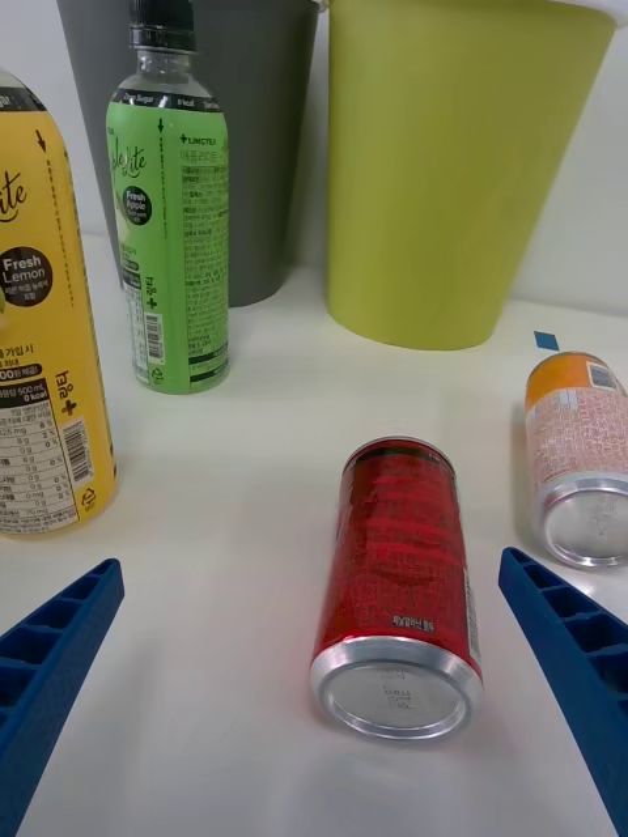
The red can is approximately 1.9 inches in width.
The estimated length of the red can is 4.3 inches.
